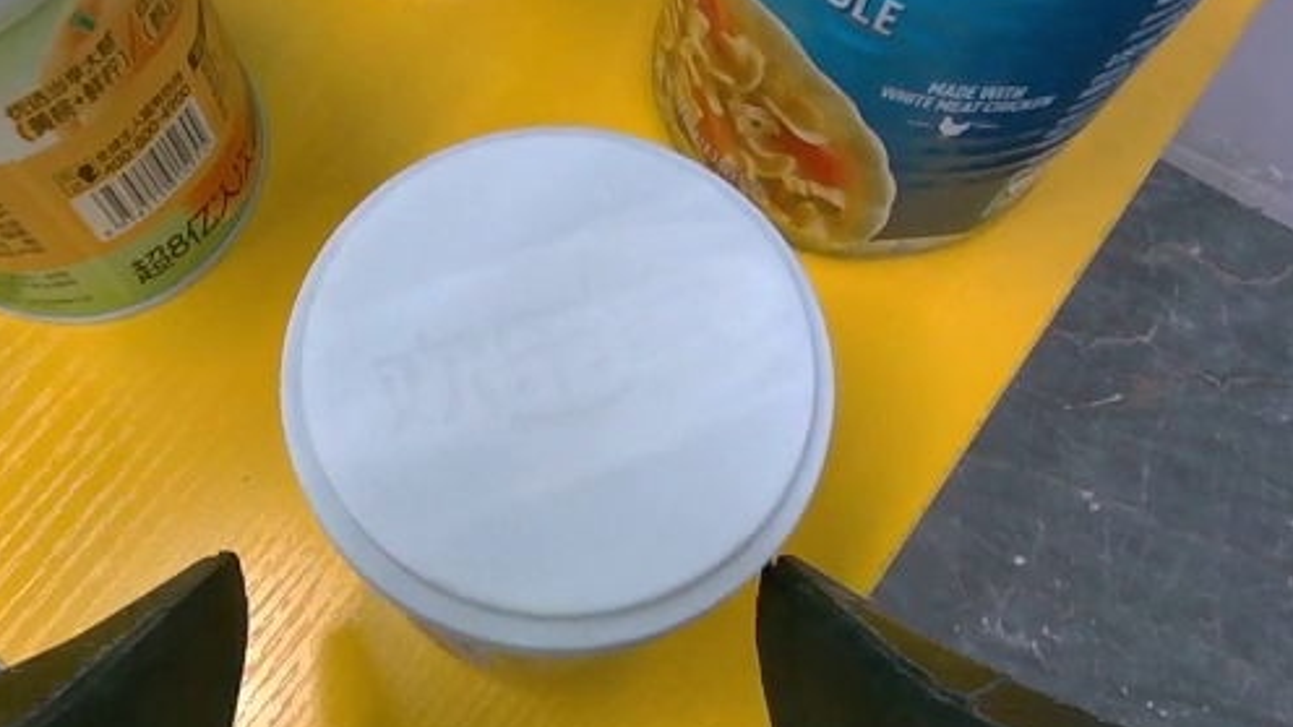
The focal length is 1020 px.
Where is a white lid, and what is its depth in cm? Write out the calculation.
Pixel: (559, 381)
Endpoints: (315, 509), (798, 268)
Size in the image = √((798 − 315)² + (509 − 268)²) = 540 px
Real size ≈ 6.4 cm
Distance = focal length × real size / size in the image = 1020 × 6.4 / 540 = 12.1 cm
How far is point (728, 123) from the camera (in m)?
0.182
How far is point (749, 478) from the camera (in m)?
0.115
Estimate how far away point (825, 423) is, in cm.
11.8
